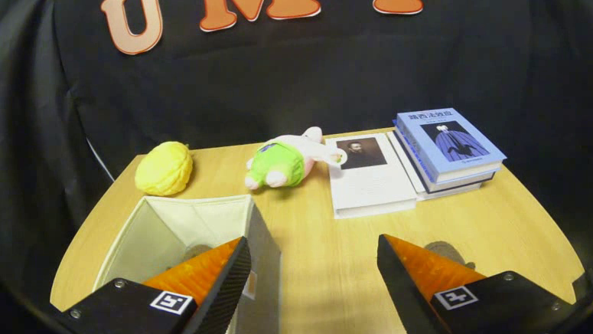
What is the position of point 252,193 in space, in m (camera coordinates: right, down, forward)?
(-0.099, 0.070, 0.563)

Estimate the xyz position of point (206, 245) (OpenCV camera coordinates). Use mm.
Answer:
(-154, 159, 397)

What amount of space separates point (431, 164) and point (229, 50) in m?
0.64

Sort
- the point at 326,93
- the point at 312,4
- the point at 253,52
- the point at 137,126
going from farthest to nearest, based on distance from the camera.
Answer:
the point at 137,126, the point at 326,93, the point at 253,52, the point at 312,4

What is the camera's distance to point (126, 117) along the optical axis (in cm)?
82.0

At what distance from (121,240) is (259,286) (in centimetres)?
20.3

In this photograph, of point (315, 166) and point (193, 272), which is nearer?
point (193, 272)

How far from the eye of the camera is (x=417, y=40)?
59.4 centimetres

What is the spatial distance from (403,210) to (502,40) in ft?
2.51

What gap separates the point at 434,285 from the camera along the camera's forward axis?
0.279 ft

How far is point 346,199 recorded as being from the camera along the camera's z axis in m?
0.45

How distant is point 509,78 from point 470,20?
12.03 inches

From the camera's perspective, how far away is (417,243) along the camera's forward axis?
372mm

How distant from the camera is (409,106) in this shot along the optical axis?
29.14 inches

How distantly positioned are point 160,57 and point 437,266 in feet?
2.94

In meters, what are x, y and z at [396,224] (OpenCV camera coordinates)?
(0.177, 0.124, 0.416)

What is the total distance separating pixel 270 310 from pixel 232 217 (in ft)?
0.51

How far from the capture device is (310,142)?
50.8 cm

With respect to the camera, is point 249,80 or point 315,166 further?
point 249,80

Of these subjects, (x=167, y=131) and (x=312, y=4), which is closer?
(x=312, y=4)

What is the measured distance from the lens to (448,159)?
38.8cm

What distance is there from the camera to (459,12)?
1.648ft

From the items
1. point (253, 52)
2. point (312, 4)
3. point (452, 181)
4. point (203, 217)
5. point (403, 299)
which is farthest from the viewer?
point (253, 52)
